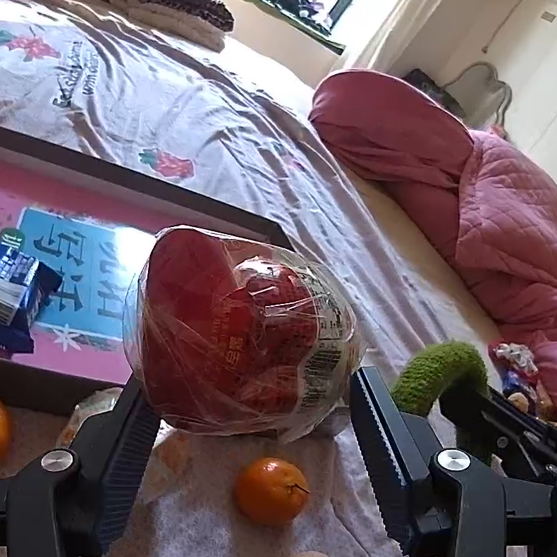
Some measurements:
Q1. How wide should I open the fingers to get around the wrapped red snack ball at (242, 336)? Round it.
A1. A grasp on the wrapped red snack ball at (242, 336) requires a jaw opening of about 5 cm.

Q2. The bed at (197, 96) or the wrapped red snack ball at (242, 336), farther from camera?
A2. From the camera's viewpoint, the farther of the bed at (197, 96) and the wrapped red snack ball at (242, 336) is the bed.

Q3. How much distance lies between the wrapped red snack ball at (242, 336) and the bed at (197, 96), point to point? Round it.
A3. The Euclidean distance from the wrapped red snack ball at (242, 336) to the bed at (197, 96) measures 67 cm.

